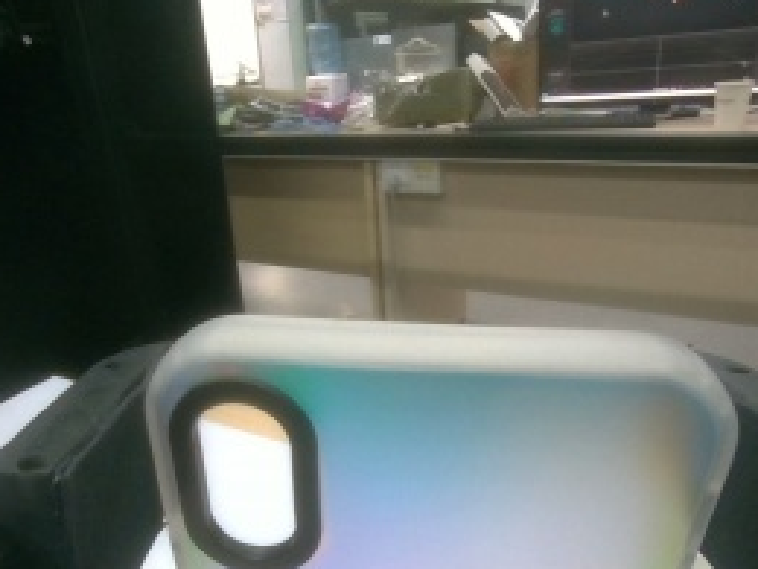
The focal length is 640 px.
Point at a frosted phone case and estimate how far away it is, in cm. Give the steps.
Position in the image: (511, 456)
Edge pixels: (164, 500), (715, 500)
Size in pixels = 715 − 164 = 551 px
Real size ≈ 6.7 cm
Distance from the camera = focal length × real size ÷ size in pixels = 640 × 6.7 ÷ 551 = 7.8 cm
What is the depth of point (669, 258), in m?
1.472
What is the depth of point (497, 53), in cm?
177.0
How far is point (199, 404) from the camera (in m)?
0.074
